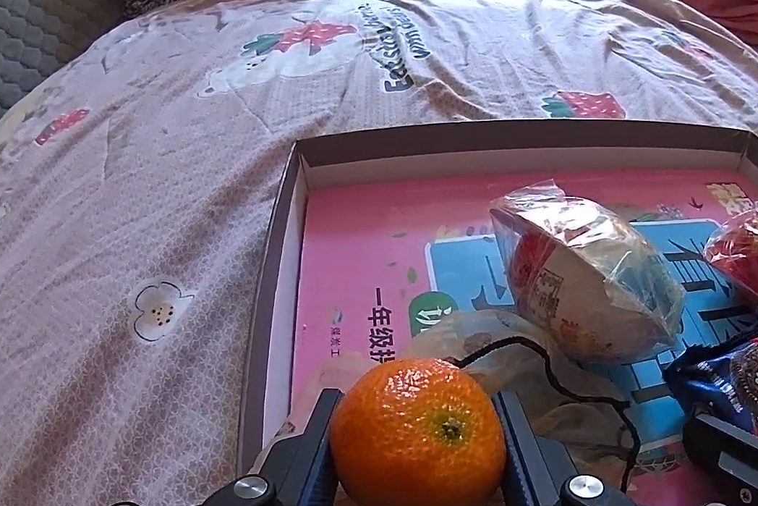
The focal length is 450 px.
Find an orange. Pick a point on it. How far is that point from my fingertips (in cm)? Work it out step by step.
Where the fingertips would meet: at (422, 404), depth ~ 13.1 cm
Orange: at (416, 432), depth ~ 9.2 cm
Ahead = object depth - fingertip depth = 9.2 - 13.1 = -3.9 cm
Right of the fingertips ~ -0.1 cm
Down from the fingertips ~ -0.4 cm
Distance = sqrt(ahead**2 + right**2 + down**2) = sqrt((-3.9)**2 + (-0.1)**2 + (-0.4)**2) = 3.9 cm
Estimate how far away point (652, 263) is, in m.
0.129
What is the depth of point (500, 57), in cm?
35.8
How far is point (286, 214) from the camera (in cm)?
19.4
